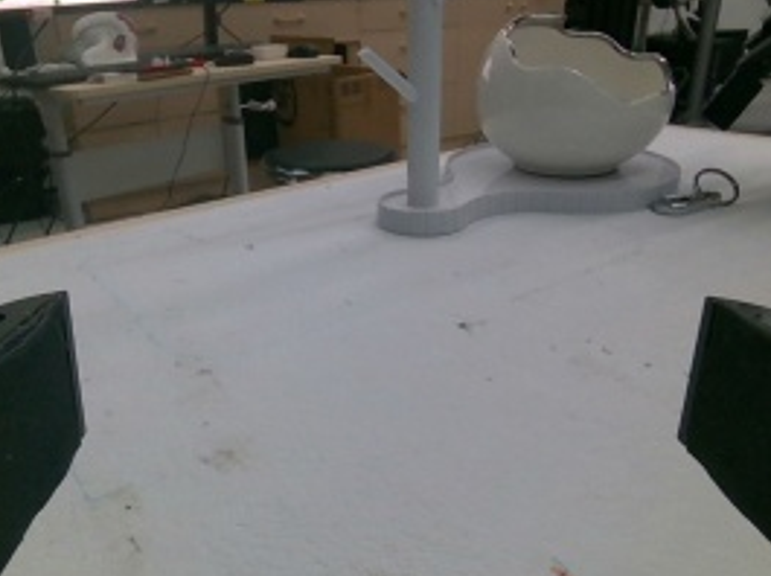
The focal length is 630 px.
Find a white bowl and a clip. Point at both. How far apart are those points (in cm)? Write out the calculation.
White bowl: at (577, 94), depth ≈ 40.1 cm
Clip: at (682, 205), depth ≈ 41.4 cm
Offset in the image plane ≈ 10.2 cm
Depth offset = 41.4 - 40.1 = 1.3 cm
Straight-line distance = √(offset in the image plane² + depth offset²) = √(10.2² + 1.3²) = 10.3 cm
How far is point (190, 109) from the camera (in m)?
2.02
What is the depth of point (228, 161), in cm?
210.1
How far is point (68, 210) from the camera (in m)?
1.75
